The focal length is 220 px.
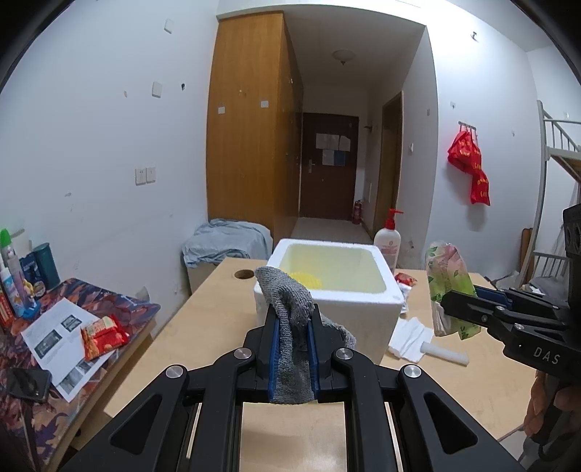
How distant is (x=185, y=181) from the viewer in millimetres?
1415

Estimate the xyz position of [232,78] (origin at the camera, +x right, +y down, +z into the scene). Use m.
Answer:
(-0.492, -1.434, 1.380)

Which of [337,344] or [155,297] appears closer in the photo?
[337,344]

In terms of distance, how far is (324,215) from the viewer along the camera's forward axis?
432.7cm

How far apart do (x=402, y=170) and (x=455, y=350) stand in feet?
7.391

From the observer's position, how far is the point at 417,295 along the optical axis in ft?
1.732

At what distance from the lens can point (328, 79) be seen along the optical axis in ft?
9.459

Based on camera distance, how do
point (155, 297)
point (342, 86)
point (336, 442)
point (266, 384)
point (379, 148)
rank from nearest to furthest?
point (266, 384) → point (336, 442) → point (155, 297) → point (379, 148) → point (342, 86)

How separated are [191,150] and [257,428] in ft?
5.604

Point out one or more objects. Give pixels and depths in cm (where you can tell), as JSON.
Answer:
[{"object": "grey sock", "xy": [290, 309], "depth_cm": 11.1}, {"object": "foam box", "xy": [322, 305]}, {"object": "phone", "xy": [27, 384]}]

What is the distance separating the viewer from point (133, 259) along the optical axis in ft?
3.209

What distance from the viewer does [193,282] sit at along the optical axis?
4.955ft

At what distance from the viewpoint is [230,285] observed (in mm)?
563

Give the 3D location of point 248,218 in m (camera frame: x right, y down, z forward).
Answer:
(-0.362, -0.287, 1.842)

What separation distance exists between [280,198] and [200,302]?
1.711 meters

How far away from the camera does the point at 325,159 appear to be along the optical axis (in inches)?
154.16

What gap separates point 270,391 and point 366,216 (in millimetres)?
3880

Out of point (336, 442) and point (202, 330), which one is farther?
point (202, 330)
